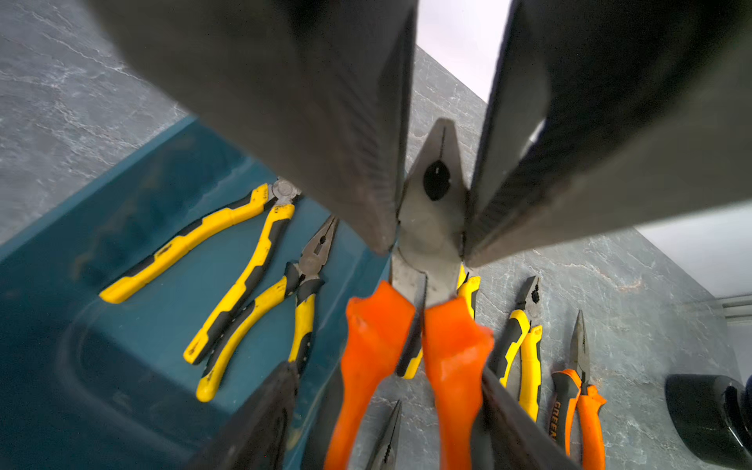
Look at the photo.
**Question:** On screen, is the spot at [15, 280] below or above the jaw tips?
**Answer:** above

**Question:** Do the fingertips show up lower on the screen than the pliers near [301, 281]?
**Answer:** yes

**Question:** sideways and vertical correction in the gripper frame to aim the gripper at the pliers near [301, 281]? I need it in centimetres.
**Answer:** left: 6.4 centimetres / down: 4.6 centimetres

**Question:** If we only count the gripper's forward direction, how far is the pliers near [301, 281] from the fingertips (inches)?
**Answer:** 4.5 inches

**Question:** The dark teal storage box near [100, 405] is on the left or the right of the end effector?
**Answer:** left

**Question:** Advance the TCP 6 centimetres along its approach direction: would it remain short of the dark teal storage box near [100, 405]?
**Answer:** no

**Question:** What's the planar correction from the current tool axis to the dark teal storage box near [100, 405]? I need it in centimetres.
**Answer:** left: 16.0 centimetres / down: 6.4 centimetres

